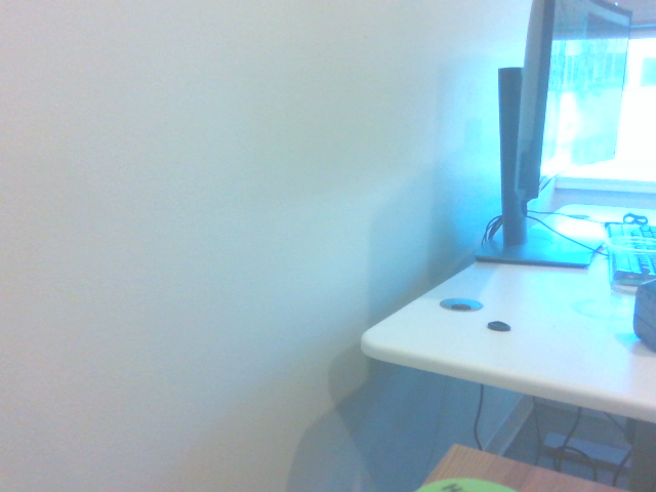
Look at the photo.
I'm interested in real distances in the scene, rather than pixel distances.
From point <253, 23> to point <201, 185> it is 0.21 metres.
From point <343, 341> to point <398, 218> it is 0.27 metres.
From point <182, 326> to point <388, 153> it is 0.54 metres.
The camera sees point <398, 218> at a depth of 1.16 metres.
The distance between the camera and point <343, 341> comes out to 1.04 metres.
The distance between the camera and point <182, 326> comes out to 0.70 metres.
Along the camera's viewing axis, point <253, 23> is 0.73 metres out.
